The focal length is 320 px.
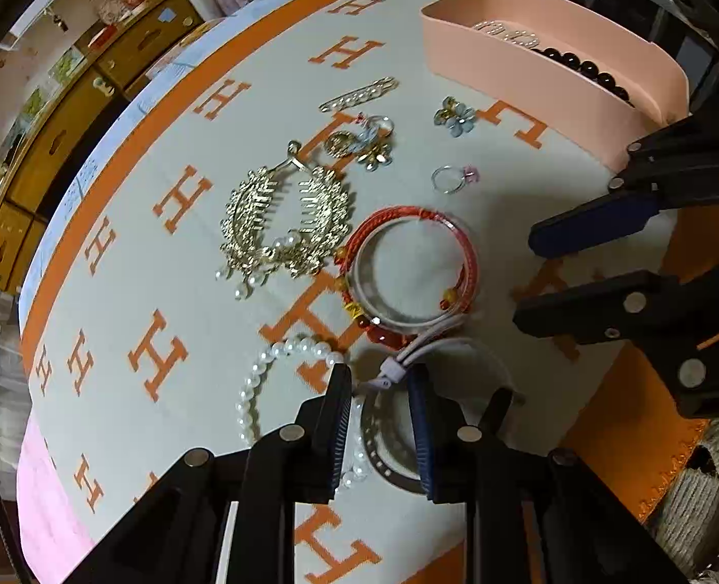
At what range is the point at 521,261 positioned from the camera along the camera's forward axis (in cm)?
13.2

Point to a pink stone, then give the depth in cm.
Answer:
(452, 177), 15.1 cm

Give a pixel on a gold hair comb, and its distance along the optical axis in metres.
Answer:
(284, 215), 0.167 metres

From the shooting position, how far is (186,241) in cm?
18.2

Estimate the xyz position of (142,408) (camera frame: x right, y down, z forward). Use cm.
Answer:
(-14.2, 7.5, 15.9)

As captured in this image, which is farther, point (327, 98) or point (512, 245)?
point (327, 98)

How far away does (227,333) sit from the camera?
6.18 inches

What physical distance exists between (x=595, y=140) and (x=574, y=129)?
0.014 meters

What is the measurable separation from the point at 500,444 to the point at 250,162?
20.3 centimetres

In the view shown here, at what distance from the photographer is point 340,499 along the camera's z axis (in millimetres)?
123

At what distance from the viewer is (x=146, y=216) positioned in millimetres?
202

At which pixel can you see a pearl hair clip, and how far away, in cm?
[361,92], 18.1 cm

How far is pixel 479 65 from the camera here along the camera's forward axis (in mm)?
144

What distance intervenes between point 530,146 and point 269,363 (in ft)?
0.597

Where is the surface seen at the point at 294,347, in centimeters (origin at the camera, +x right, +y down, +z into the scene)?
(-3.1, 2.6, 14.5)

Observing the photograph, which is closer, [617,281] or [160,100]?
[617,281]

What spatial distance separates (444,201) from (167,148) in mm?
239

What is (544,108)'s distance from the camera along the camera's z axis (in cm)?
13.7

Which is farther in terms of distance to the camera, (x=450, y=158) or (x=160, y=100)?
(x=160, y=100)

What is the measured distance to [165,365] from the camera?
0.162 m

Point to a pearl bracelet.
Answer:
[257, 383]
